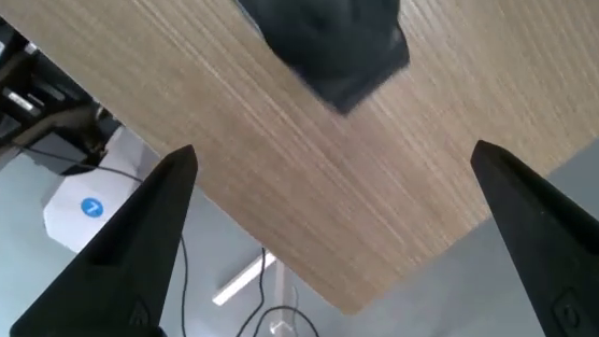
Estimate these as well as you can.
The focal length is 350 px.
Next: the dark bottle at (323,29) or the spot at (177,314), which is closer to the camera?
dark bottle at (323,29)

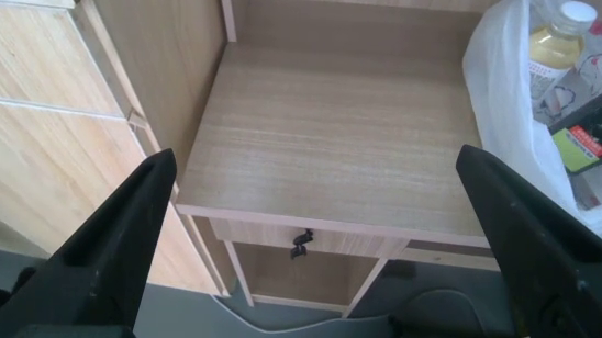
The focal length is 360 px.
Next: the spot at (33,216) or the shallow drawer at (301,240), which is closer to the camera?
shallow drawer at (301,240)

